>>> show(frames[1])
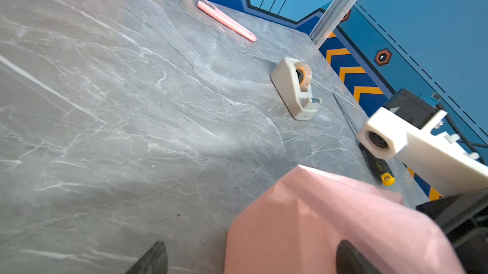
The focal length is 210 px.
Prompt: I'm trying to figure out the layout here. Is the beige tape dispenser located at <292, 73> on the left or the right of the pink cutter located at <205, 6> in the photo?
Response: right

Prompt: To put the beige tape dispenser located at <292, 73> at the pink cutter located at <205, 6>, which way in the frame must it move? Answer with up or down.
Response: up

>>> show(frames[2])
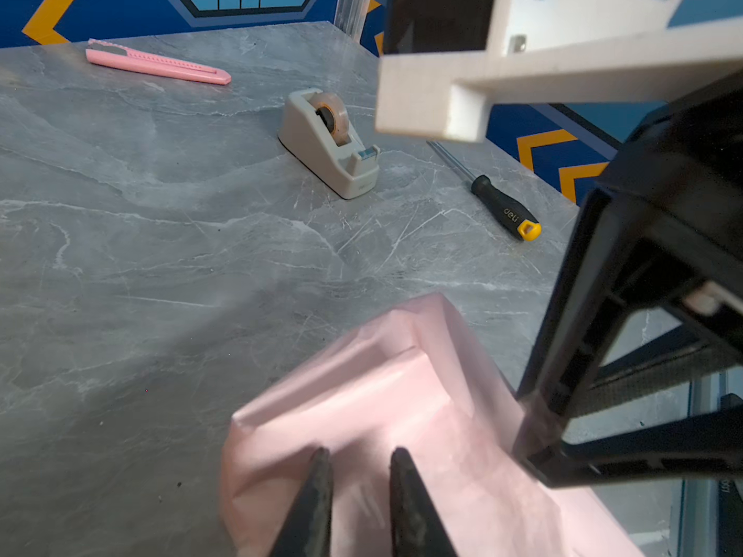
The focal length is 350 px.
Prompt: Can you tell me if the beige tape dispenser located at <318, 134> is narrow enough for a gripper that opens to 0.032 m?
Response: no

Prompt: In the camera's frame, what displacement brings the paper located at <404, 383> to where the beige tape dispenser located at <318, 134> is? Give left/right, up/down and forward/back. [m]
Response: left 0.059 m, up 0.159 m, forward 0.249 m

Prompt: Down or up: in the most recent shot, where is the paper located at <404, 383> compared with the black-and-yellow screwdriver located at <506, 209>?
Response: down

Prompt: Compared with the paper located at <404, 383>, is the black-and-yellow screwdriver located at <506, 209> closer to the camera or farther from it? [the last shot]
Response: farther

